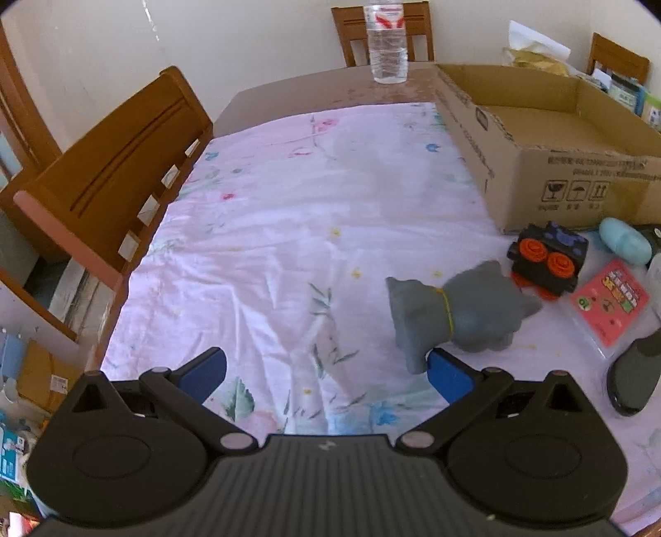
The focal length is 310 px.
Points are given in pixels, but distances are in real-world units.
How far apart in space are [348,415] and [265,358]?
6.0 cm

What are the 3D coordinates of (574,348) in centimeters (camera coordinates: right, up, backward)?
(15.2, -4.4, -14.1)

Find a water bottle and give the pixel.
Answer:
(388, 46)

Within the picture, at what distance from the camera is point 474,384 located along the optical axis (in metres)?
0.092

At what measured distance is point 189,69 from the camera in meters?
1.013

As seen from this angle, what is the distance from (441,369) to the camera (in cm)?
11.9

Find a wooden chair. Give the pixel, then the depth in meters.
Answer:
[112, 165], 0.335 meters

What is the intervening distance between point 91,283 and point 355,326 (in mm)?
1956

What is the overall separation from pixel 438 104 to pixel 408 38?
0.966m

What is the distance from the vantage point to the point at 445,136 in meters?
0.304

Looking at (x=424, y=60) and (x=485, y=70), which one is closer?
(x=485, y=70)

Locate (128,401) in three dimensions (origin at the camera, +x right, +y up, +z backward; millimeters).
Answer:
(-65, -40, -79)

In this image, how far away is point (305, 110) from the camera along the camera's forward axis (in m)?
0.426

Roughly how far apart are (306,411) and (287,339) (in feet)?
0.153

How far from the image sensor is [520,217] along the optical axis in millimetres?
189

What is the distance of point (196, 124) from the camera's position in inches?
18.97

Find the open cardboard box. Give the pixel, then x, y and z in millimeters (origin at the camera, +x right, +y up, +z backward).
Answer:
(558, 165), at (152, 74, -150)

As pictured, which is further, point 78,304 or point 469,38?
point 78,304

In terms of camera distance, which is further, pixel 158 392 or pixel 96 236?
pixel 96 236

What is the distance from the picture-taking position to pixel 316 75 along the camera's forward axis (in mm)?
556
